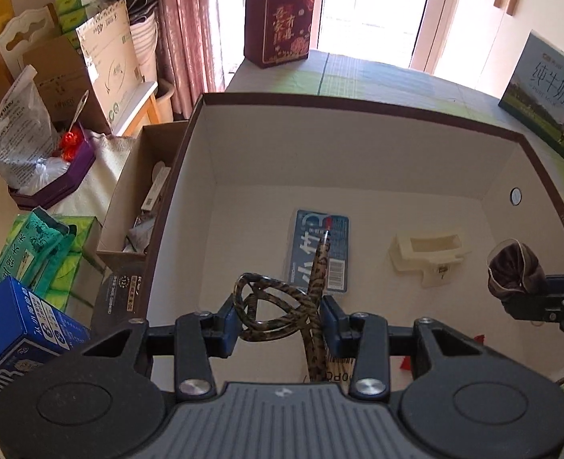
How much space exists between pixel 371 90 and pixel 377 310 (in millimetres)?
371

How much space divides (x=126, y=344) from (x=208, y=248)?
0.656 ft

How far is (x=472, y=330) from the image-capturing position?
235 millimetres

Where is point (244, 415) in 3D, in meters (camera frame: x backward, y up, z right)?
(-0.051, -0.037, -0.007)

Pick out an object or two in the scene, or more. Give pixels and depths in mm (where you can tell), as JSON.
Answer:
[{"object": "bench", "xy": [388, 81], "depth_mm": 472}, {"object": "milk carton", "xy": [554, 105]}]

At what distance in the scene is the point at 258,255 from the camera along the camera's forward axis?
27.2cm

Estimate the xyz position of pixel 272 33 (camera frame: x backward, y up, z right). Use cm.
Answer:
(-40.8, 31.5, -1.5)

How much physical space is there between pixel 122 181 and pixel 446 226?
54.4cm

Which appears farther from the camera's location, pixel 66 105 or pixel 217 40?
pixel 217 40

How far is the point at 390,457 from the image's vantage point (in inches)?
1.51

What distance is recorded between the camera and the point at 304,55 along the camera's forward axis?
48.5 centimetres

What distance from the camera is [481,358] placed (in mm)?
60

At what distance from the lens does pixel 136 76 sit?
995 millimetres

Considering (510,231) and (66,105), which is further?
(66,105)

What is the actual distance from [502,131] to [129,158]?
619mm

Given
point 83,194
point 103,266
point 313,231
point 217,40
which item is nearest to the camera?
point 313,231

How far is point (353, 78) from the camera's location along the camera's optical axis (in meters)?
0.467

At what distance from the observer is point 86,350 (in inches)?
2.67
